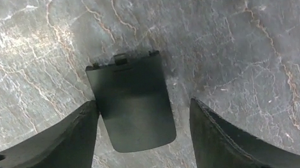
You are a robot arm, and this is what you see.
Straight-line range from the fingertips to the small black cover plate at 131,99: 10 mm.
